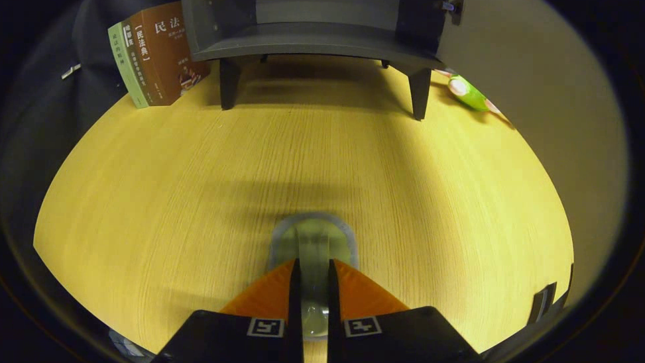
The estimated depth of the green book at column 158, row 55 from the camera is 24.8 cm.
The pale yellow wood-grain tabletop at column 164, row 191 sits 21.6 cm from the camera.
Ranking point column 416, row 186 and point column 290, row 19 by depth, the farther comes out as point column 290, row 19.
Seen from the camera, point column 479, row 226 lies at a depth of 20.3 cm.
